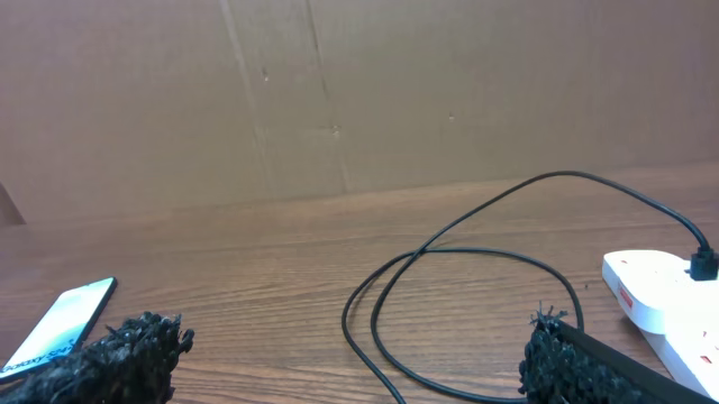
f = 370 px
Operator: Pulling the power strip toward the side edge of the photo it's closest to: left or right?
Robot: right
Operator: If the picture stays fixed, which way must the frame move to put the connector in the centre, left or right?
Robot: right
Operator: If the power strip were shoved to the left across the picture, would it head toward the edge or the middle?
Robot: the middle
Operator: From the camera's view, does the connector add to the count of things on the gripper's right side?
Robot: yes
